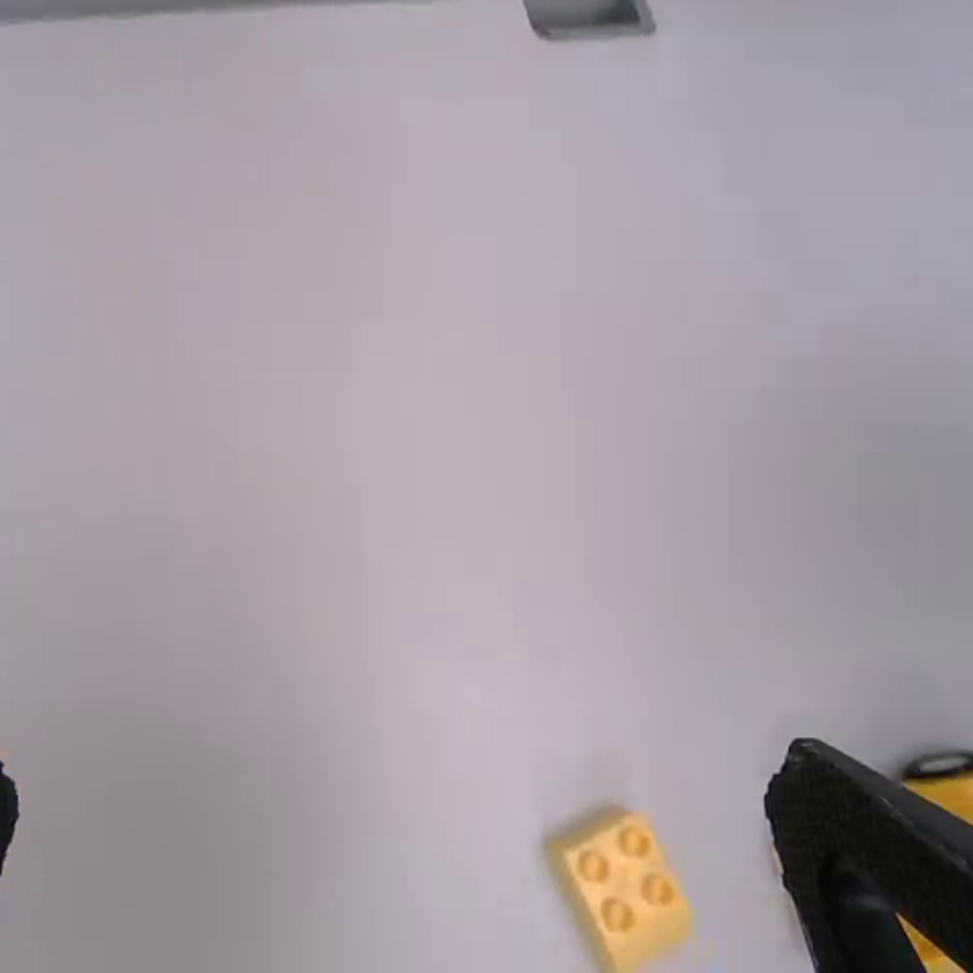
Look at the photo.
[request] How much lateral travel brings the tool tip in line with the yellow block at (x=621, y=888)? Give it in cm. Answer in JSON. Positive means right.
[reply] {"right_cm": 7.7}
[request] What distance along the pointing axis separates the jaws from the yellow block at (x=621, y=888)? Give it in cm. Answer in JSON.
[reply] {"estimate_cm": 10.5}
